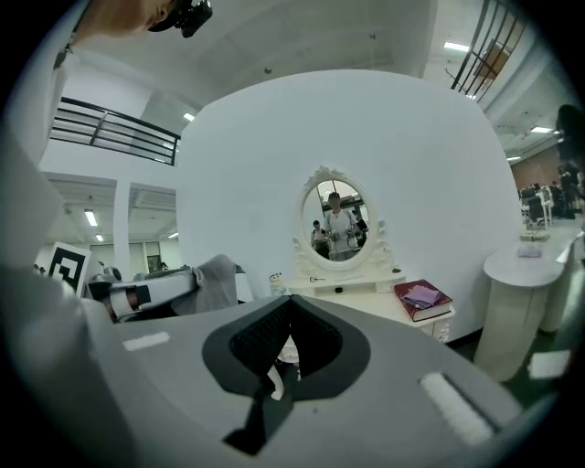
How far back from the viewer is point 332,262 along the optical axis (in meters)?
0.902

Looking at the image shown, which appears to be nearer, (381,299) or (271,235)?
(381,299)

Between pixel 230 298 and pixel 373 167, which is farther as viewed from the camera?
pixel 373 167

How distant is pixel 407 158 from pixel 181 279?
3.853ft

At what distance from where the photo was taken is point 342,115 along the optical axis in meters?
0.858

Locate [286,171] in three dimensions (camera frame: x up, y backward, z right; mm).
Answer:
(455, -1022, -53)

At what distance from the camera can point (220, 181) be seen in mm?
1333

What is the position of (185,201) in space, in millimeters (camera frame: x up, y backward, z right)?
(415, -1690, -1572)

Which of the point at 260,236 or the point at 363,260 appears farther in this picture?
the point at 260,236

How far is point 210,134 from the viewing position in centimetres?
149.4

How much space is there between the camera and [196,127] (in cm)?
171.3

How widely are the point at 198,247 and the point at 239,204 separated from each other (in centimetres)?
86.4

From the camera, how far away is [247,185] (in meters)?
1.173

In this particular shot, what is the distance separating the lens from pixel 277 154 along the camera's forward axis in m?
1.057

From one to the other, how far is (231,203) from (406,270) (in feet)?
4.906

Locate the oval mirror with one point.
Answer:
[335, 219]

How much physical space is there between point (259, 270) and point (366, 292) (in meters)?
0.824

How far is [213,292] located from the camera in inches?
6.21
